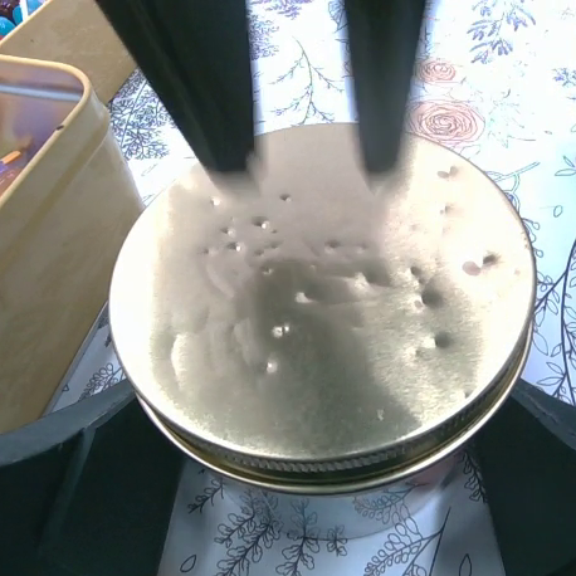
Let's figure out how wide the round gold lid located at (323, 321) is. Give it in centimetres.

7.6

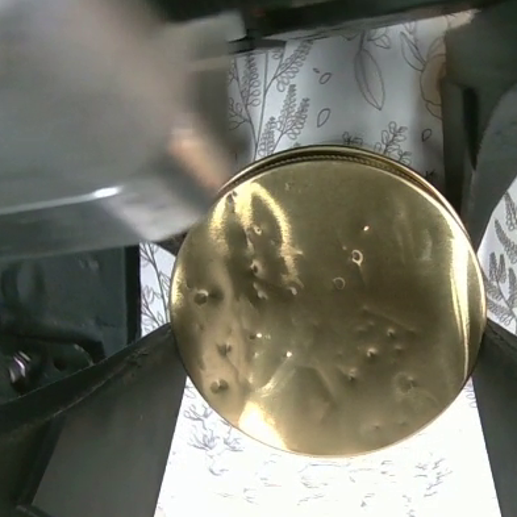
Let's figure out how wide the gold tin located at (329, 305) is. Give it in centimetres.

7.8

